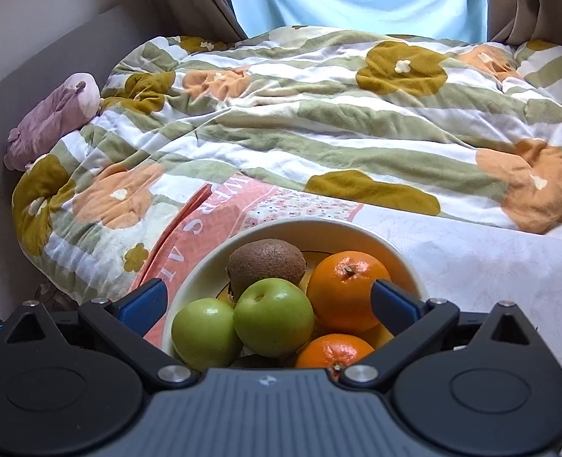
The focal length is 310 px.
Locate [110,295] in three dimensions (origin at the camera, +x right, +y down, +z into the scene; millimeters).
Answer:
(-364, 151, 603)

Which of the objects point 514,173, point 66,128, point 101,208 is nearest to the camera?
point 514,173

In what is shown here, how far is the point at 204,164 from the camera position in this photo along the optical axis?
2.488 feet

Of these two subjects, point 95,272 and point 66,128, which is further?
point 66,128

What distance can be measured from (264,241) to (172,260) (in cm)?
11.5

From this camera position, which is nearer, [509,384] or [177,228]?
[509,384]

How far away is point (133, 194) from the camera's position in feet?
2.466

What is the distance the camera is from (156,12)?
1.219 metres

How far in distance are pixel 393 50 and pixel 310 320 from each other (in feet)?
2.843

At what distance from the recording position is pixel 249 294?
8.51 inches

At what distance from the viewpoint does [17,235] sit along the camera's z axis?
0.743 metres

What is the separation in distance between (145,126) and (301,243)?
0.798 m

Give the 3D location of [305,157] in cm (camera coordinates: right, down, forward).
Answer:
(5.4, -15.5, 68.5)

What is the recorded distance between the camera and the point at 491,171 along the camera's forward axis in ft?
1.629

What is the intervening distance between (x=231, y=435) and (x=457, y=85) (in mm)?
808

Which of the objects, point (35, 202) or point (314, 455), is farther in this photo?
point (35, 202)

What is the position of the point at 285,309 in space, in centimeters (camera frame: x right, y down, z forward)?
(0.3, 5.2, 19.9)

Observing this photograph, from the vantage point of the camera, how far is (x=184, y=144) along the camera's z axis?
83.3cm

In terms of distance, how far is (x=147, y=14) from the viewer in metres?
1.174

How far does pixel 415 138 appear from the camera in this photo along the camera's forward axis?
24.72 inches

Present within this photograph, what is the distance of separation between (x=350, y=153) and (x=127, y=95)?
839 mm

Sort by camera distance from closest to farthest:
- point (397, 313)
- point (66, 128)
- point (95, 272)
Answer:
point (397, 313), point (95, 272), point (66, 128)

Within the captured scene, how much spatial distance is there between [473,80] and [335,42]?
0.488 meters
